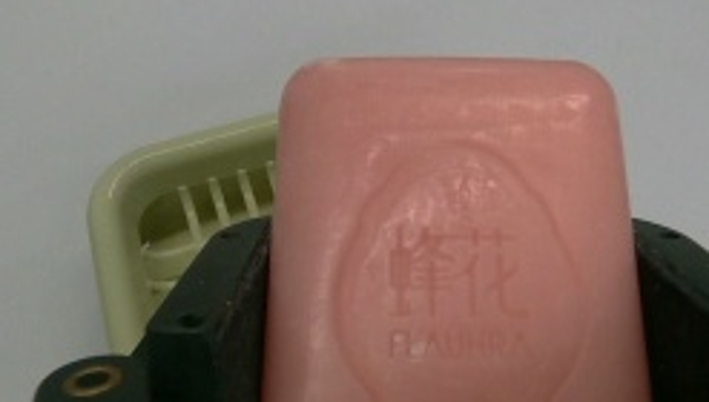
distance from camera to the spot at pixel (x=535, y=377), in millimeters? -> 68 millimeters
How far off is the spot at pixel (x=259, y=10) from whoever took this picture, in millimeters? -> 248 millimeters
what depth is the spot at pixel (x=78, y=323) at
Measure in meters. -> 0.184 meters
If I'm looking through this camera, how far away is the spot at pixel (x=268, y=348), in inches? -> 3.0 inches
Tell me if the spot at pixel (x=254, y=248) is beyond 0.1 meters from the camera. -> nope
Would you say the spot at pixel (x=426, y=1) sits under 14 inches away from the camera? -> yep
